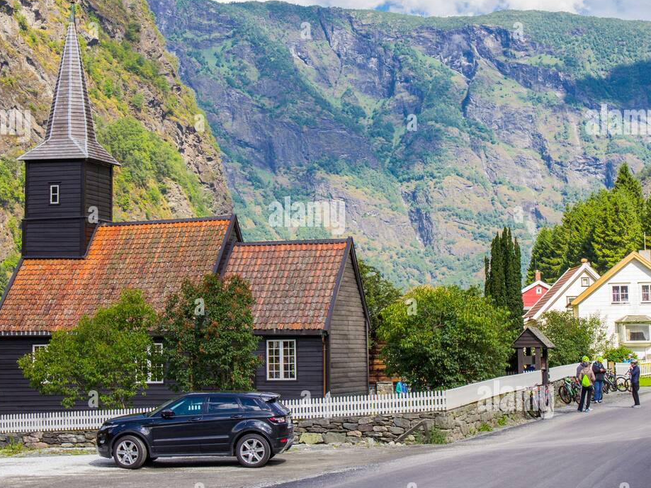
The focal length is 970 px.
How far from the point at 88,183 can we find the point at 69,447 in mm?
14732

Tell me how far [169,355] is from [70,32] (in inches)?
795

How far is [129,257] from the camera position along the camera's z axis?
4147 centimetres

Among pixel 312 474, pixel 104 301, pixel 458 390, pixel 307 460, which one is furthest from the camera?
pixel 104 301

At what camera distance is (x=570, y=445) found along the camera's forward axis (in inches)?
998

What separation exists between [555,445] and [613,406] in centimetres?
1616

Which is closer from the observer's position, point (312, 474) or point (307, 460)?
point (312, 474)

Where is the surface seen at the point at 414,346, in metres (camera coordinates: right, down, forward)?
(3.25, 3.74, 35.36)

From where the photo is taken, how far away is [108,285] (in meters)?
40.4

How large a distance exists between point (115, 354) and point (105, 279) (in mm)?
6875

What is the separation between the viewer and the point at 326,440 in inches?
1244

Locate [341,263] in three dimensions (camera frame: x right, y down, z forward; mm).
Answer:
(613, 785, 38297)

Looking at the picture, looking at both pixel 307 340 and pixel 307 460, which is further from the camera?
pixel 307 340

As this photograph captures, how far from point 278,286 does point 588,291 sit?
137ft

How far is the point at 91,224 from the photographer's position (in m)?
43.5

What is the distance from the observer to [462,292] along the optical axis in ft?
126

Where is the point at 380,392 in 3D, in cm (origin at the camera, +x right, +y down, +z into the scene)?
(241, 656, 4299)

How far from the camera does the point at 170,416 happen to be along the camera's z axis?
23.3 metres

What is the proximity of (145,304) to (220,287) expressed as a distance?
3.55m

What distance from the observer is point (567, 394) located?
4391cm

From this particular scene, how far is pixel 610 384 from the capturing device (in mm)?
50009

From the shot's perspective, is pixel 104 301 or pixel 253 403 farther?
pixel 104 301

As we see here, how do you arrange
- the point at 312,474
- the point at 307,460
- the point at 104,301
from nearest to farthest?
1. the point at 312,474
2. the point at 307,460
3. the point at 104,301
